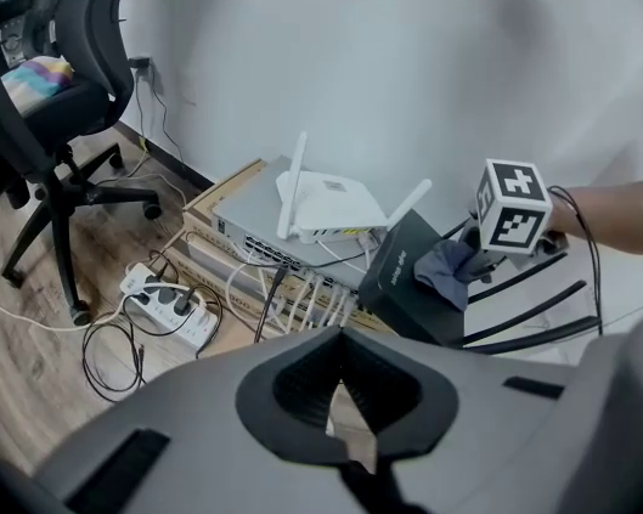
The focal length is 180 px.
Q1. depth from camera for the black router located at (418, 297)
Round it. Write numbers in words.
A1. nine inches

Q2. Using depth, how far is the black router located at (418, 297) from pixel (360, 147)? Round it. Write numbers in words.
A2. twelve inches

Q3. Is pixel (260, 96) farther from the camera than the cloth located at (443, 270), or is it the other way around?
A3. pixel (260, 96)

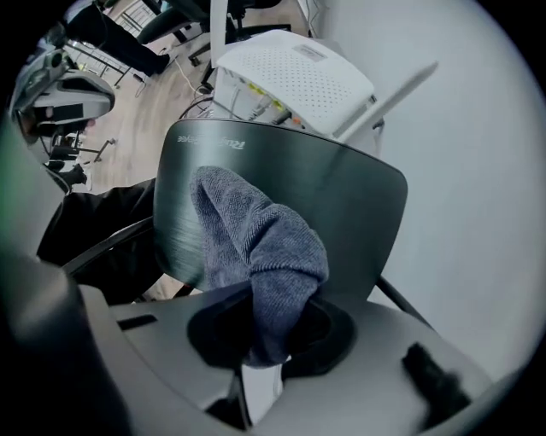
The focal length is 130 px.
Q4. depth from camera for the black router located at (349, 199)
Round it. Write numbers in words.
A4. four inches

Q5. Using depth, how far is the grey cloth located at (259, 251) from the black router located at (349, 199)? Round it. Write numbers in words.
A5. three inches

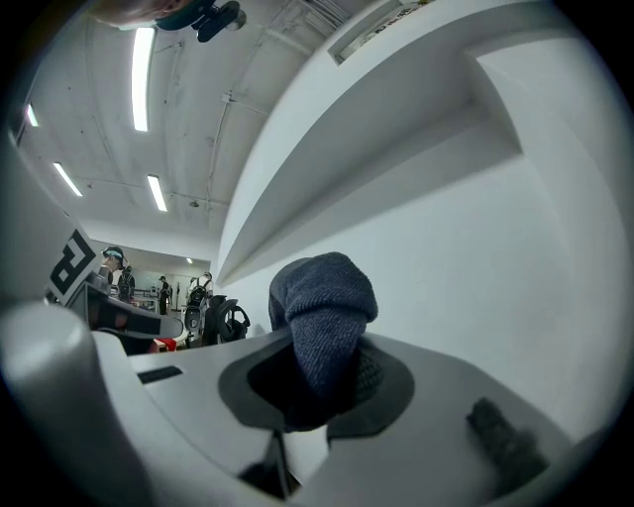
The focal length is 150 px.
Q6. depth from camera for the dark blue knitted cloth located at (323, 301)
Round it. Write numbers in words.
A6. three inches

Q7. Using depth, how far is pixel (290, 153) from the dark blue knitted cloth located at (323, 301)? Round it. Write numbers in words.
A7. fourteen inches

